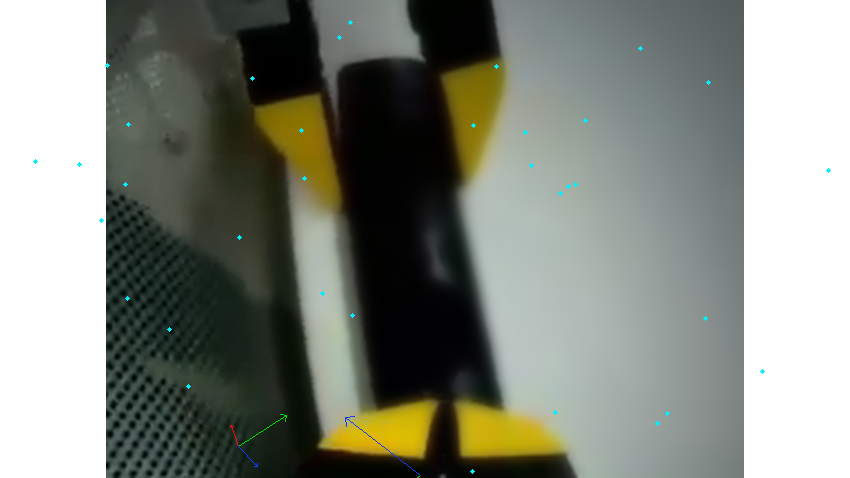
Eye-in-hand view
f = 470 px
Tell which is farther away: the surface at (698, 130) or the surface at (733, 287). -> The surface at (698, 130)
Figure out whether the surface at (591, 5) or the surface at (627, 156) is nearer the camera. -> The surface at (627, 156)
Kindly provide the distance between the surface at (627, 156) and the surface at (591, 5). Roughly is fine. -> 0.10 metres
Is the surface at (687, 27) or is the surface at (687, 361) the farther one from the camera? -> The surface at (687, 27)
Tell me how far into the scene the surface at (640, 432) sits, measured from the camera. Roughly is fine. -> 0.15 metres
